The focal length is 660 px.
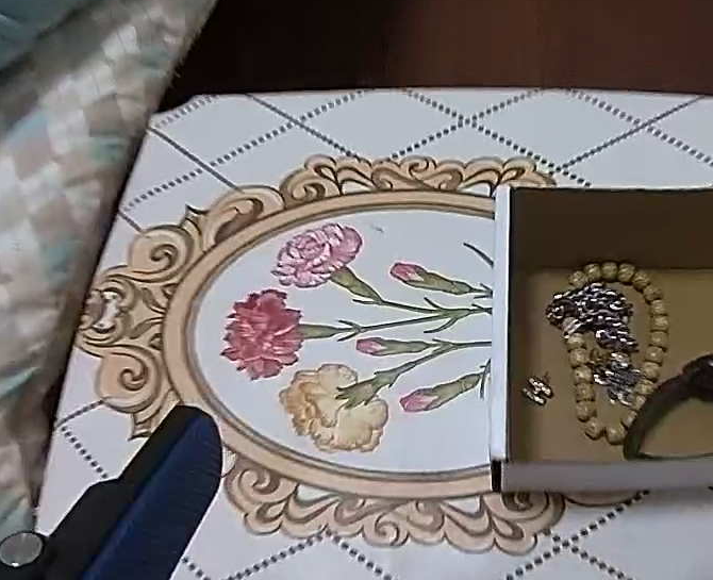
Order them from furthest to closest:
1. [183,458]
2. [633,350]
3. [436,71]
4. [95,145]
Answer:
[436,71] → [95,145] → [633,350] → [183,458]

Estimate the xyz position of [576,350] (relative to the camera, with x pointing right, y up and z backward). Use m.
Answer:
(0.103, -0.030, -0.295)

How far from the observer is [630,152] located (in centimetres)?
34.7

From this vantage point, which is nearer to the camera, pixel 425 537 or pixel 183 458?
pixel 183 458

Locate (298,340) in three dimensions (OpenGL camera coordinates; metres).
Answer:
(-0.030, -0.026, -0.333)

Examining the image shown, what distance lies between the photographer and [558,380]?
11.66 inches

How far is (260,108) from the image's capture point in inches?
16.15

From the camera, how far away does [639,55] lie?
3.081 feet

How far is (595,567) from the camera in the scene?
0.257 meters

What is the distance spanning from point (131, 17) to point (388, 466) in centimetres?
39.6

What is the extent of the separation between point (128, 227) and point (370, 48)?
76.5cm

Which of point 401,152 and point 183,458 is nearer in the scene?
point 183,458

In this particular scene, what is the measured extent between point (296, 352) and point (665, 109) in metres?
0.261

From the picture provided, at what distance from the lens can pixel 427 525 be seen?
28.1 cm

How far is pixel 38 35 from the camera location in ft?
1.378

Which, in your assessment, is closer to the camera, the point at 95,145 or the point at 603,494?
the point at 603,494

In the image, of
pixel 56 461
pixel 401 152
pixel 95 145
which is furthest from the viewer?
pixel 95 145

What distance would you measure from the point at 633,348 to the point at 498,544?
0.113 m

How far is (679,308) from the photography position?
0.298m

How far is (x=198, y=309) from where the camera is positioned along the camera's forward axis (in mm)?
353

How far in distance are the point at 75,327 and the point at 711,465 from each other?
1.240 ft

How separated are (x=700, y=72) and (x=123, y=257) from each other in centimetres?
92.7

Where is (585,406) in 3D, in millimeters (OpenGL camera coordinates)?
(103, -55, -284)
